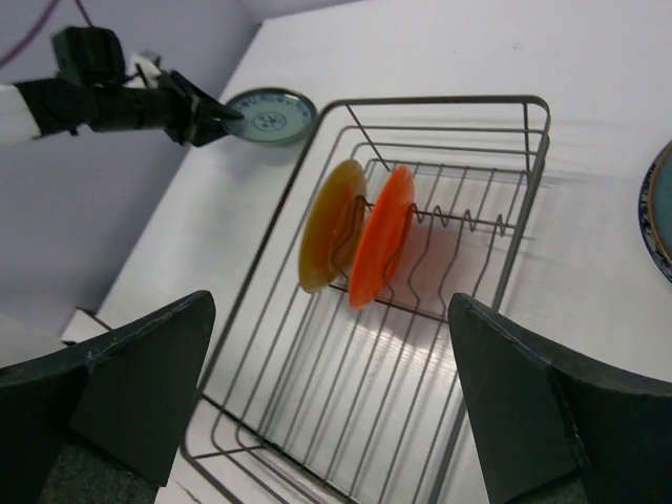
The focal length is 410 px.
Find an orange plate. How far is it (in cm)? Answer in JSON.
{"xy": [385, 231], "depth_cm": 35.6}
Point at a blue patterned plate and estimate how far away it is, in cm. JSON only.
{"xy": [280, 116], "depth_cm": 66.2}
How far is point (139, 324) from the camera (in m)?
0.106
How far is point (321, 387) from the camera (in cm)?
45.1
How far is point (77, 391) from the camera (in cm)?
7.5
